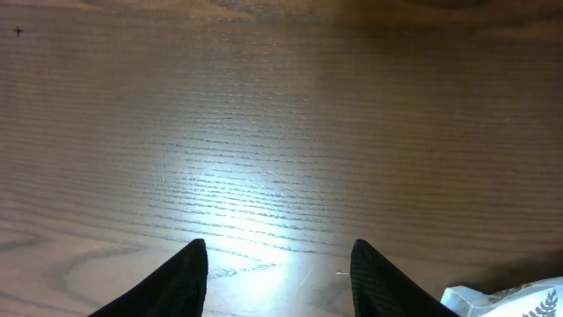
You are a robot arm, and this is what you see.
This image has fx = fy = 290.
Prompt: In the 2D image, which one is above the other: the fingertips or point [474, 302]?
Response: The fingertips

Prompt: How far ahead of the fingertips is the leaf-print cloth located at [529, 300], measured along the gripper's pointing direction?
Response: 7.2 centimeters

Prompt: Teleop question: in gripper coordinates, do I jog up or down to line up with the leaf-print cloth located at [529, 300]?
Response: Down

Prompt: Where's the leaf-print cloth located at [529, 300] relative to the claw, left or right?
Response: Right

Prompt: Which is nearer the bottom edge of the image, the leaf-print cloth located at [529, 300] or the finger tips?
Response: The leaf-print cloth located at [529, 300]

